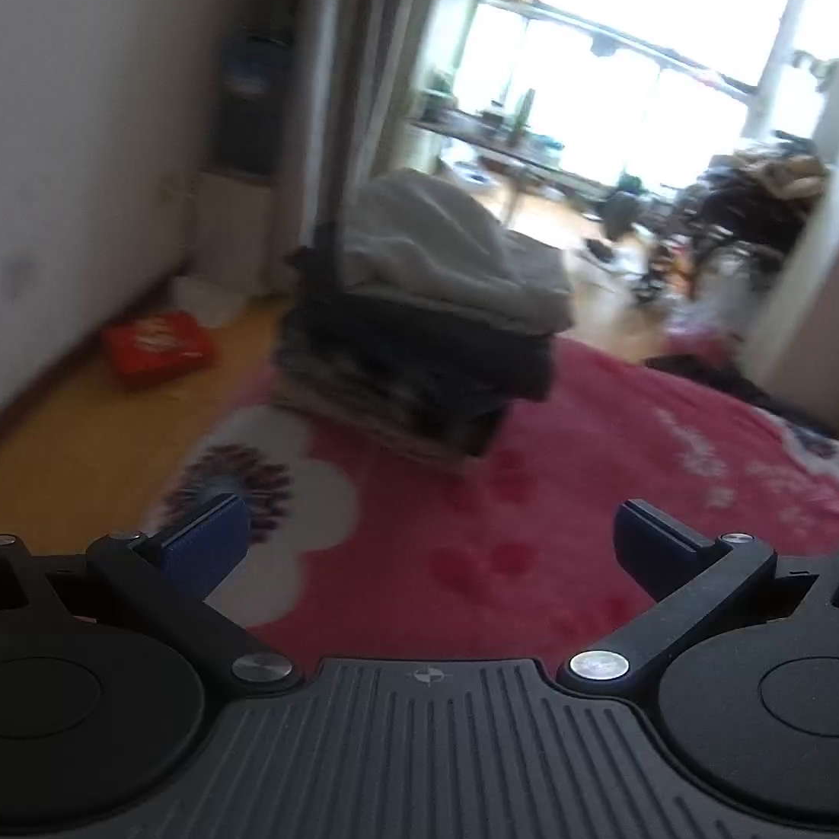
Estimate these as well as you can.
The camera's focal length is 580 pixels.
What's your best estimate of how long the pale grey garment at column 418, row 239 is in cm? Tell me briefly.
around 22.0 centimeters

